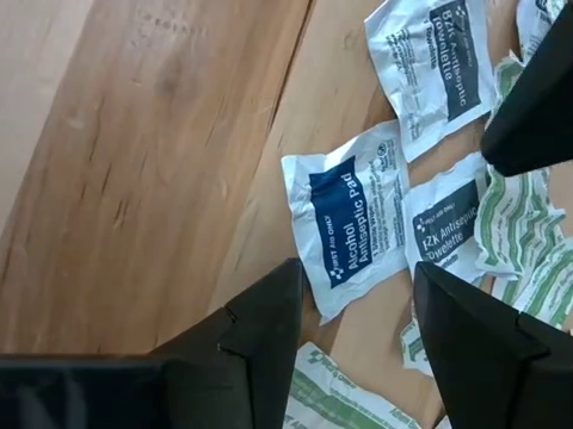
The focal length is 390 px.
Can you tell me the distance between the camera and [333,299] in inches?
4.37

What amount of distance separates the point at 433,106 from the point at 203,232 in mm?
79

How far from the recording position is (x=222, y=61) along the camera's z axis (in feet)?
0.279

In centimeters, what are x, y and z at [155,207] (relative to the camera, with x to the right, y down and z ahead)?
(-2.7, -0.1, 8.4)

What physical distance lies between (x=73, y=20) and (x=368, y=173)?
0.075m

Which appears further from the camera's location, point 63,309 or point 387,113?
point 387,113

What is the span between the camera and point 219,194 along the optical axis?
0.295ft

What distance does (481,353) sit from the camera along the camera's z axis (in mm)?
66

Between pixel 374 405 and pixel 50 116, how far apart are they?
0.400ft

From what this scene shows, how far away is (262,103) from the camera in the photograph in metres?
0.091

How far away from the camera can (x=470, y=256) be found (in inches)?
5.32

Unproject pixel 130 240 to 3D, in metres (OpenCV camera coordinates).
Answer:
(-0.032, 0.005, 0.083)

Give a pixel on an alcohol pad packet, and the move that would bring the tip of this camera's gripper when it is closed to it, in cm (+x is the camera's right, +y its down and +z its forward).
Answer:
[346,221], offset (-0.4, -1.8, -0.1)

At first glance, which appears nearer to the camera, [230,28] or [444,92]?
[230,28]

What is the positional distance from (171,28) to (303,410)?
0.104 meters

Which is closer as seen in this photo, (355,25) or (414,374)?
(355,25)

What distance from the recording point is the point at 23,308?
76mm

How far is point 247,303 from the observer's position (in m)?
0.079
